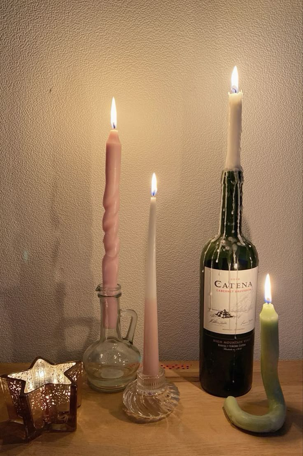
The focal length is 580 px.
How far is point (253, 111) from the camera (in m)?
0.861
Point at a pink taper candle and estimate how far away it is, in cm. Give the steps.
Location: (111, 218)
Endpoints: (109, 328), (113, 98)
Size in the image = √((113 - 109)² + (328 - 98)²) = 230 px
Real size ≈ 30.6 cm
Depth = focal length × real size / size in the image = 580 × 30.6 / 230 = 77.2 cm
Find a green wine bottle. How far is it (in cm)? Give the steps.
Location: (229, 299)
Endpoints: (225, 396), (232, 171)
Size in the image = √((232 - 225)² + (396 - 171)²) = 225 px
Real size ≈ 29.7 cm
Depth = focal length × real size / size in the image = 580 × 29.7 / 225 = 76.6 cm
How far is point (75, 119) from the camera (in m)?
0.848
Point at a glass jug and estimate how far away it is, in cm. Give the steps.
Location: (112, 346)
Endpoints: (110, 391), (118, 284)
Size in the image = √((118 - 110)² + (391 - 284)²) = 107 px
Real size ≈ 14.8 cm
Depth = focal length × real size / size in the image = 580 × 14.8 / 107 = 80.2 cm
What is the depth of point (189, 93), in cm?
85.1
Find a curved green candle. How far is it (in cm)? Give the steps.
Location: (267, 379)
Endpoints: (256, 431), (273, 305)
Size in the image = √((273 - 256)² + (431 - 305)²) = 127 px
Real size ≈ 15.5 cm
Depth = focal length × real size / size in the image = 580 × 15.5 / 127 = 70.8 cm
